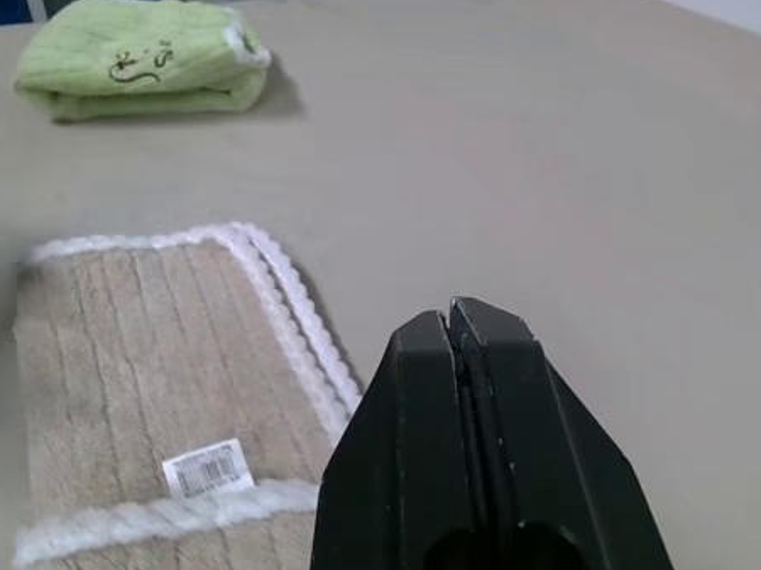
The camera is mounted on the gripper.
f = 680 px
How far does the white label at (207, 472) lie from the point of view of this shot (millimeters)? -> 214
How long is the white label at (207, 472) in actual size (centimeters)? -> 2.5
